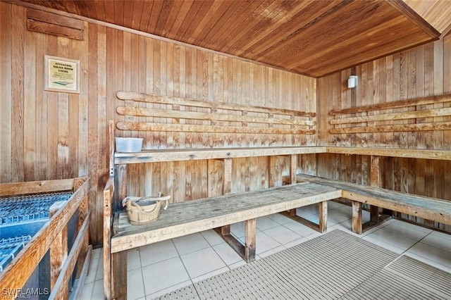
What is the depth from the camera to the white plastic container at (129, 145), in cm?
180.1
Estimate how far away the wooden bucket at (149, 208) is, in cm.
151.6
